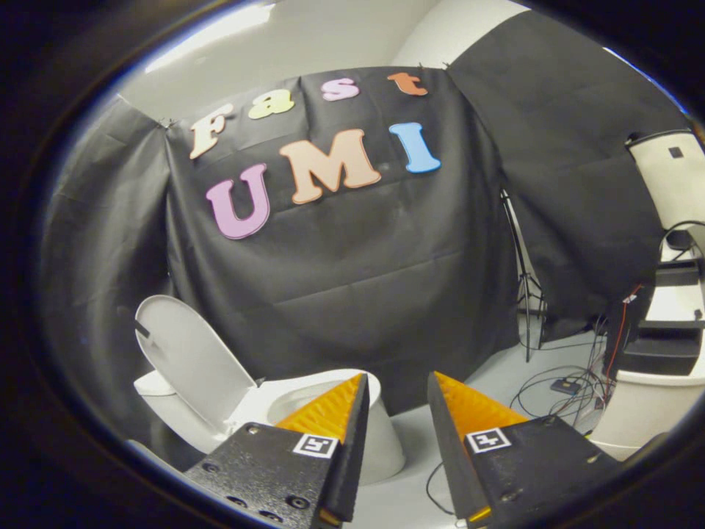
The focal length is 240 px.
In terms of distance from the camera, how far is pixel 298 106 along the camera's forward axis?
0.812 meters

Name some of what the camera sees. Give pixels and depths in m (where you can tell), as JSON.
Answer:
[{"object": "thin stand", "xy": [526, 294], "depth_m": 0.831}, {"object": "tank", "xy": [157, 385]}, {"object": "pale floor", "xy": [482, 382], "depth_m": 0.703}, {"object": "black cloth wall", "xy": [335, 294], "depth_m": 0.777}, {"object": "white cabinet", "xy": [657, 412]}]

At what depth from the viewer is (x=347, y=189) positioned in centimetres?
79.5

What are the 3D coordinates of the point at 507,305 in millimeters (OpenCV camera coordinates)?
(662, 205, 849)

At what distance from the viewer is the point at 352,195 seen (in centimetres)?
79.4

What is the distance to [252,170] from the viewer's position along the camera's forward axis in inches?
31.52

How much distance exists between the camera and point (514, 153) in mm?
713

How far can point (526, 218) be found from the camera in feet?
2.569

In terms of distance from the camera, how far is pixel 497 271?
2.733 ft

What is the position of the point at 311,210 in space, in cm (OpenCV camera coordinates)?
(-14.9, -21.1, 79.3)

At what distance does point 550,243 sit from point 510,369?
0.632 meters

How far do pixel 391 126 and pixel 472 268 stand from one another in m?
0.734

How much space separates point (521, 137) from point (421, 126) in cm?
43.5

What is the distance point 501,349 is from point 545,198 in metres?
0.791

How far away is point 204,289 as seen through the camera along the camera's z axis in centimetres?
79.2
